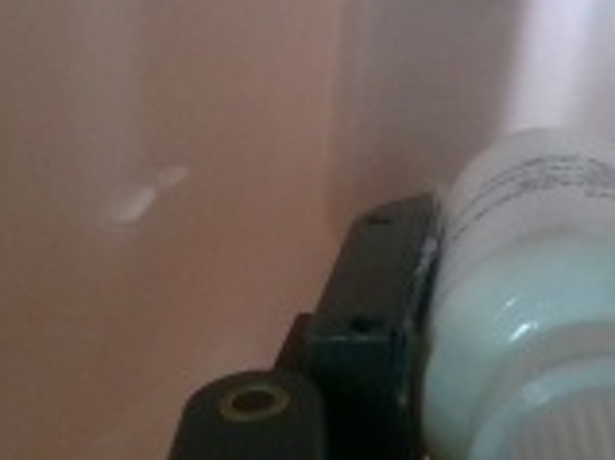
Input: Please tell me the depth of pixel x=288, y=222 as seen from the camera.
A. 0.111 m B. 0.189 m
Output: B
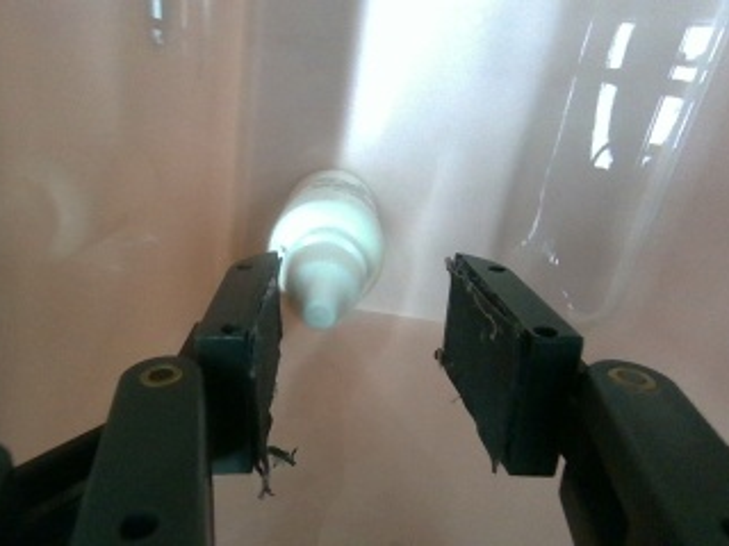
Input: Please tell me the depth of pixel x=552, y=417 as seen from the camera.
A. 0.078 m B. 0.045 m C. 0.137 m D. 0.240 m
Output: A
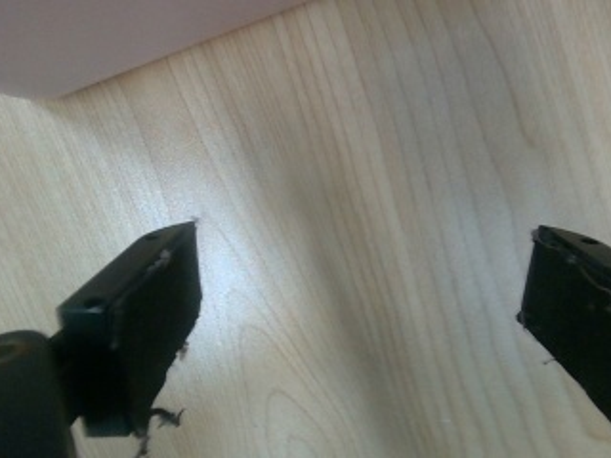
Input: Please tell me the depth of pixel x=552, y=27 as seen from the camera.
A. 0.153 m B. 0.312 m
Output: A
